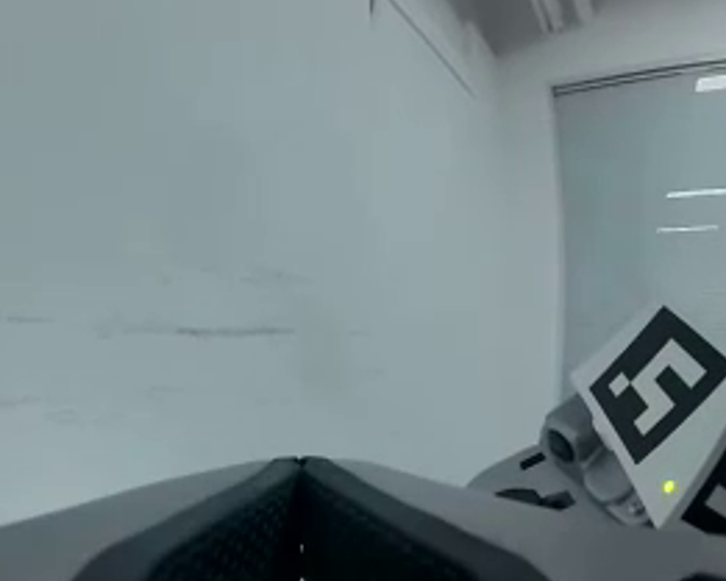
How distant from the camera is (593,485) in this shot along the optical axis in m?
0.177

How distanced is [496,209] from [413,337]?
96.0cm

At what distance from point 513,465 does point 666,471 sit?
0.349 feet

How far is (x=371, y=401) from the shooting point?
3.485 ft

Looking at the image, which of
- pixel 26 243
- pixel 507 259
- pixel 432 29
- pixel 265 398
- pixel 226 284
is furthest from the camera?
pixel 507 259

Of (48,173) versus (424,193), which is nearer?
(48,173)

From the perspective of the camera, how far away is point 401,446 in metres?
1.198

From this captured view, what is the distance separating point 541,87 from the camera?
198.5cm

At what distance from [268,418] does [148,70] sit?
2.147 feet

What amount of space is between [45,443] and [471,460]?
5.159ft

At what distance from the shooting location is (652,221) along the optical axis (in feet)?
5.748

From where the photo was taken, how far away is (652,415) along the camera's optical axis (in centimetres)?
15.7

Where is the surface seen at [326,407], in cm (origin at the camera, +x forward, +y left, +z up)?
(92.4, 7.7, -26.3)

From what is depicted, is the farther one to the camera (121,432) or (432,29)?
(432,29)

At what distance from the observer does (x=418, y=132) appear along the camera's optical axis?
1272 mm

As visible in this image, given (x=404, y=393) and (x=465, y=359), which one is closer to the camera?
(x=404, y=393)

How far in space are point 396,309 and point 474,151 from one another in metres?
0.905

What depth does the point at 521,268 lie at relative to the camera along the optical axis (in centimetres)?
203.7

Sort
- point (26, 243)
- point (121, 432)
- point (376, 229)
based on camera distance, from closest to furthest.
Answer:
1. point (26, 243)
2. point (121, 432)
3. point (376, 229)

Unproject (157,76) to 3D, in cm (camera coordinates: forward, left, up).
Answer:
(55.3, 31.4, 33.6)

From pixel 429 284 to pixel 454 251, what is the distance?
240 mm

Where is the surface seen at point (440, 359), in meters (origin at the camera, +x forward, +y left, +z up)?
(1.392, -0.259, -0.230)

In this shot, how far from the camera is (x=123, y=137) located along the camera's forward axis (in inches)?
20.40
